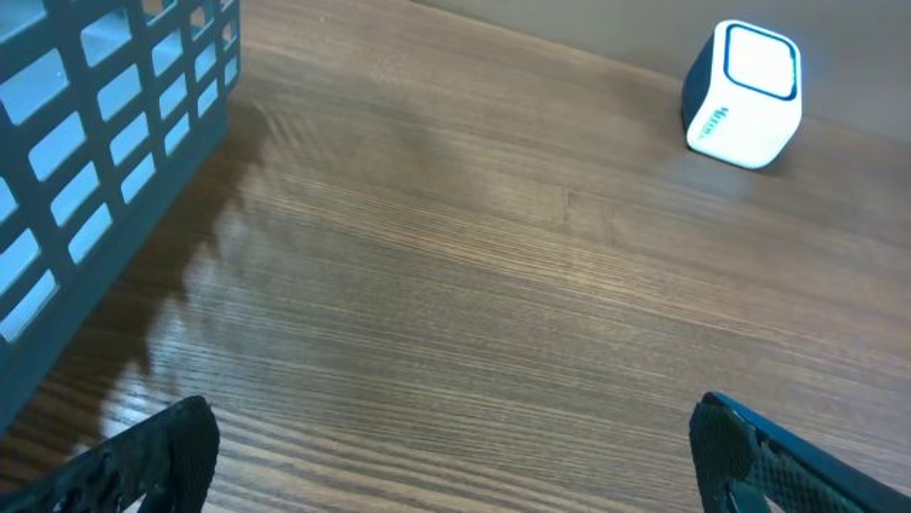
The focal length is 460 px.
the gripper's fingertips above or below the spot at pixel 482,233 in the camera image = below
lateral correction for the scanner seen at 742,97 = right
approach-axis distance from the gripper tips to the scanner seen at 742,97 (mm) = 367
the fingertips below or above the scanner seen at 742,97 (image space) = below
